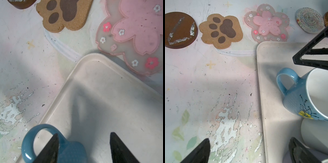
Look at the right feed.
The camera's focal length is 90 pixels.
Looking down the gripper's axis, how far ahead of the tips is the light blue cup at [295, 101]?
[a] 8.2 cm
[b] 4.2 cm
[c] 2.1 cm
[a]
If I wanted my jaws lined up with the light blue cup at [295, 101], how far would I slide sideways?
[a] 9.0 cm to the right
[b] 9.0 cm to the left
[a]
What forward advance puts the fingertips level with the tray at [271, 127]?
[a] 9.5 cm
[b] 4.3 cm
[c] 6.4 cm
[d] 14.2 cm
[a]
Does the tray at [271, 127] lie left or right of the jaws?
[a] left
[b] right
[b]
